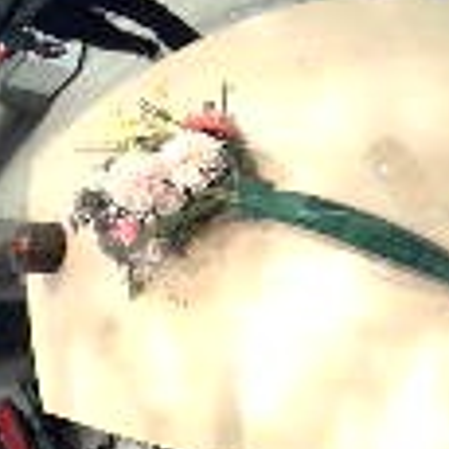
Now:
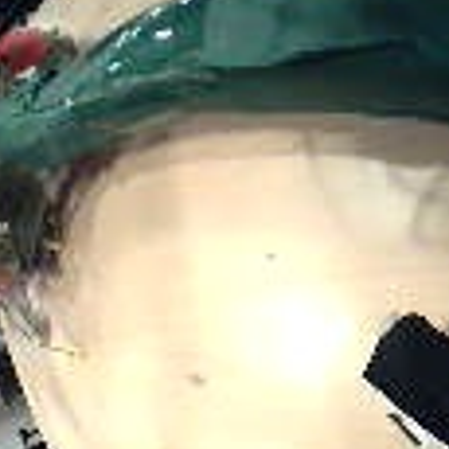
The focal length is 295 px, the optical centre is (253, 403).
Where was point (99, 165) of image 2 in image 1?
[244, 217]
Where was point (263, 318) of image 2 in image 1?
[317, 295]
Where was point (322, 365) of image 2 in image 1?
[334, 311]
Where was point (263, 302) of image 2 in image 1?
[318, 291]
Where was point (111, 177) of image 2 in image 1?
[252, 226]
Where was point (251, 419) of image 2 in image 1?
[303, 332]
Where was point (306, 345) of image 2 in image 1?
[330, 305]
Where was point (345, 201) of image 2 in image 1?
[348, 267]
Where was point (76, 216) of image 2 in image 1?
[214, 233]
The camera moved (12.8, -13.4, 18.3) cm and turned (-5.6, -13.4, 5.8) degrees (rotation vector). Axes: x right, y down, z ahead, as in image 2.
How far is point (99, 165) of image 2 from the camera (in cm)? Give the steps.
Match in image 1: (244, 217)
Lens distortion: too large to triangulate
Estimated depth ≈ 12.7 cm
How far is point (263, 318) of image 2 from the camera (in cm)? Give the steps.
Match in image 1: (317, 295)
Lens distortion: too large to triangulate
Estimated depth ≈ 10.6 cm
